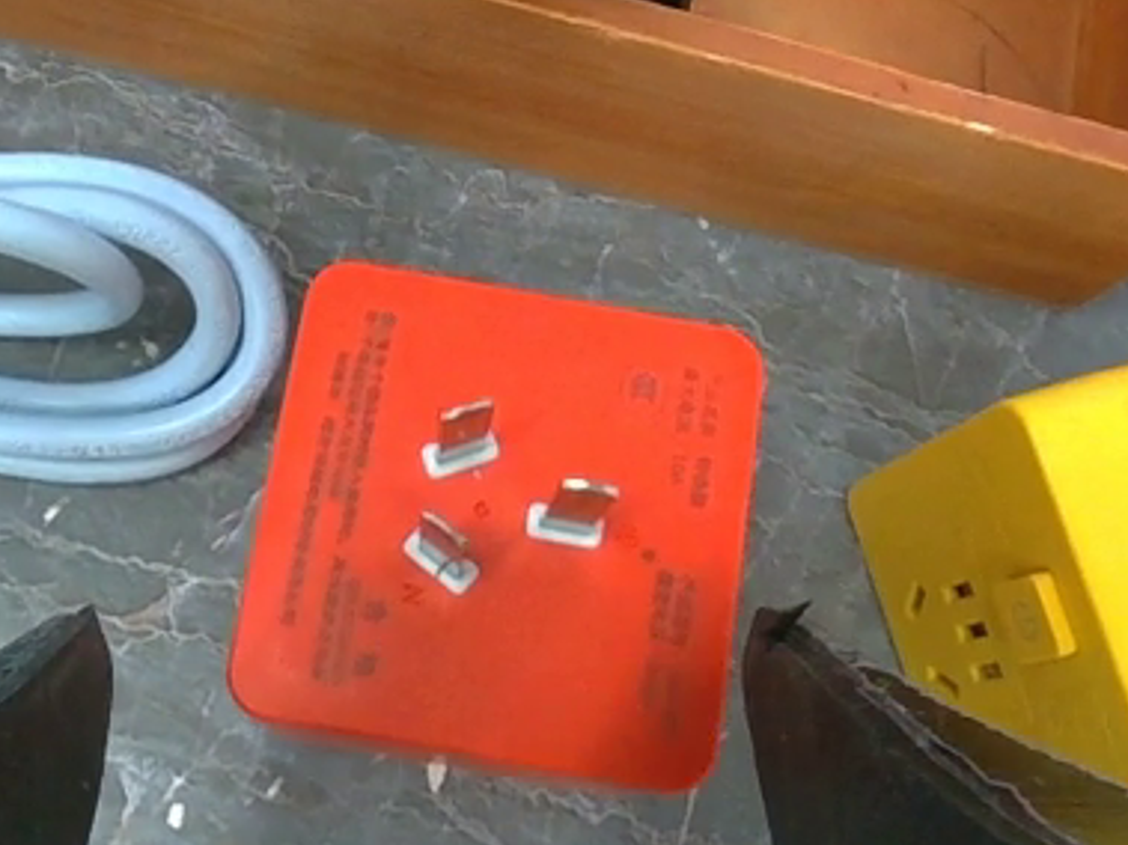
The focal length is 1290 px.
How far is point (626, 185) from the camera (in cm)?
23.2
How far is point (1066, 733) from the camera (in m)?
0.18
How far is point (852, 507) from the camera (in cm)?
22.4
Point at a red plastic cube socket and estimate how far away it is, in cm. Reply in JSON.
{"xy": [546, 670], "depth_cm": 15.5}
